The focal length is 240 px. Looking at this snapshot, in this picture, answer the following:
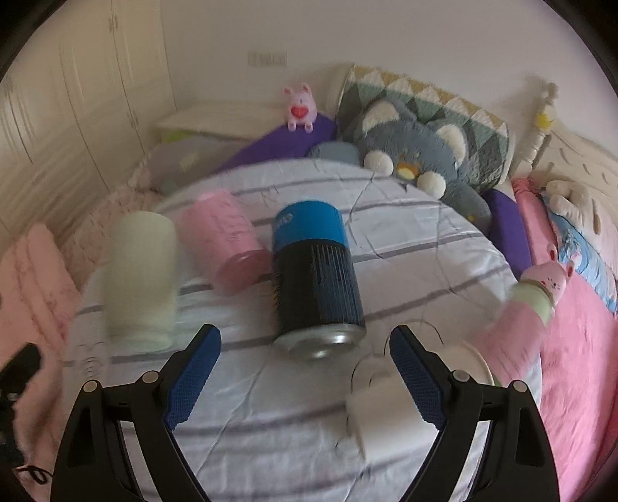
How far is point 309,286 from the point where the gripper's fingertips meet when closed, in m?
0.030

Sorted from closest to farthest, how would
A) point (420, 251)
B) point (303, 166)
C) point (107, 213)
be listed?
point (420, 251)
point (303, 166)
point (107, 213)

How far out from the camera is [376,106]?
650 millimetres

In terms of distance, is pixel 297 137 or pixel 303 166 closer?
pixel 303 166

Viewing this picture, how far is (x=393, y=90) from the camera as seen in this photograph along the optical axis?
0.640m

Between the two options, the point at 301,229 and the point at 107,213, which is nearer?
the point at 301,229

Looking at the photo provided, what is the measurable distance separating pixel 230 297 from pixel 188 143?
100.8cm

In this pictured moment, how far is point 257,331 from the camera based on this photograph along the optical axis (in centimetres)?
18.7

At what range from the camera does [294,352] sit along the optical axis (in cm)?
15.6

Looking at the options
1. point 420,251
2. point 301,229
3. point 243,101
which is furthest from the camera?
point 243,101

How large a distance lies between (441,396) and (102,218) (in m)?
1.355

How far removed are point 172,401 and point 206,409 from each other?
11.0cm

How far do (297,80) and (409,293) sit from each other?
1193 mm

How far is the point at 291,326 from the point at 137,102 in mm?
1913

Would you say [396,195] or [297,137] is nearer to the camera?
[396,195]

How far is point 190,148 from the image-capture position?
0.868 meters

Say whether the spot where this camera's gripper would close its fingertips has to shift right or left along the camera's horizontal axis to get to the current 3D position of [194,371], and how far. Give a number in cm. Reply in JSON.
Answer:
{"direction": "left", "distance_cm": 4.6}

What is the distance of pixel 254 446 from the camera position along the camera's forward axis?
0.439ft

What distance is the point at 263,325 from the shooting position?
19.0cm

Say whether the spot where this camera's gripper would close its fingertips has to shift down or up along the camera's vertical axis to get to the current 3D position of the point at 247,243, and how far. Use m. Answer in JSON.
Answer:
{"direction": "up", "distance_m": 0.053}

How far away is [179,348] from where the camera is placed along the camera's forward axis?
172 mm

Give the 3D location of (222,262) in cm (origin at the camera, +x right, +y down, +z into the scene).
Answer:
(-5.9, -0.2, 16.7)

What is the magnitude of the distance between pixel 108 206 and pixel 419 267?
4.493ft

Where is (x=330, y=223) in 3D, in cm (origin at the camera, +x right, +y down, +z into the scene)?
(2.0, -3.2, 18.0)

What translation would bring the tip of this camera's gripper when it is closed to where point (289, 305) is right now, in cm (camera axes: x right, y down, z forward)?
(-1.0, -1.1, 1.8)

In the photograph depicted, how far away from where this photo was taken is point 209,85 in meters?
1.139

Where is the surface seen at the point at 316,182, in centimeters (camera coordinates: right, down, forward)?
(1.6, -10.8, 29.8)
